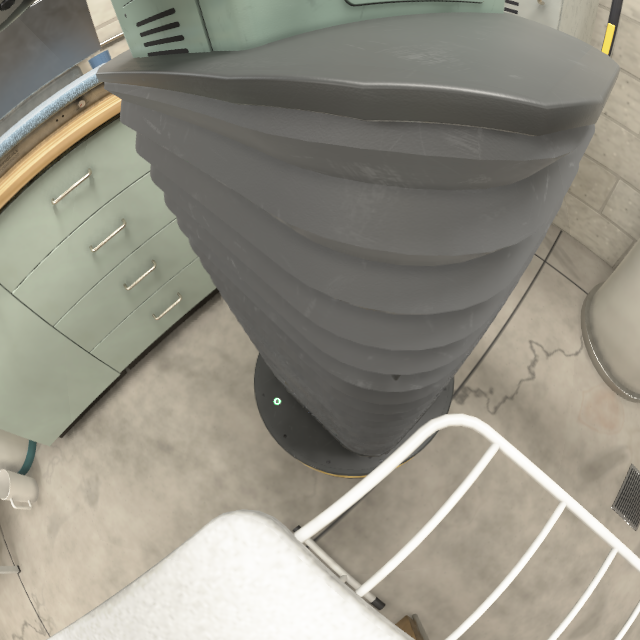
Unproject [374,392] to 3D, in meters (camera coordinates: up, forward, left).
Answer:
(-0.064, 0.281, -0.048)

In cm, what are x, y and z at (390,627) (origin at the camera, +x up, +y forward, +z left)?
(-16.5, 11.6, -3.8)

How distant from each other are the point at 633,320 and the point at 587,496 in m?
0.633

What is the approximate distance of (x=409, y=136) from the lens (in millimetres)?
73

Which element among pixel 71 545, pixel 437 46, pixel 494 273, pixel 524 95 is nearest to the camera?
pixel 524 95

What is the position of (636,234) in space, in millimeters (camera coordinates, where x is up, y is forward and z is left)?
(394, 955, -1460)

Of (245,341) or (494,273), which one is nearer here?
(494,273)

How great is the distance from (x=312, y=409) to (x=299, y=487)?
0.408m

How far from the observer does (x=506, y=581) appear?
12.5 cm

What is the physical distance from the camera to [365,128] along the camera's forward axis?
75 millimetres

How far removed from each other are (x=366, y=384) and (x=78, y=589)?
5.037 ft

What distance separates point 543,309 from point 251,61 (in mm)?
1412

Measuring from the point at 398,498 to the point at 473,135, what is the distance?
3.366 feet

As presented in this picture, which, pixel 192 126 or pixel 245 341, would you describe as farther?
pixel 245 341

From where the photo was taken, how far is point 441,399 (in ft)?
2.552

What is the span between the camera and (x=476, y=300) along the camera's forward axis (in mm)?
142

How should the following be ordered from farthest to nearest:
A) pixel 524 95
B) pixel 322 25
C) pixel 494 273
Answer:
pixel 494 273, pixel 322 25, pixel 524 95

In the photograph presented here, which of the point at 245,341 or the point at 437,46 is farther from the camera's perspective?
the point at 245,341

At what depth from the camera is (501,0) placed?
149mm

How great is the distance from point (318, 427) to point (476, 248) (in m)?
0.739

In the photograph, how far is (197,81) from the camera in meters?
0.086

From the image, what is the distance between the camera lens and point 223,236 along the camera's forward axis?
0.234m

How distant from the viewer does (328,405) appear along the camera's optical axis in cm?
41.4
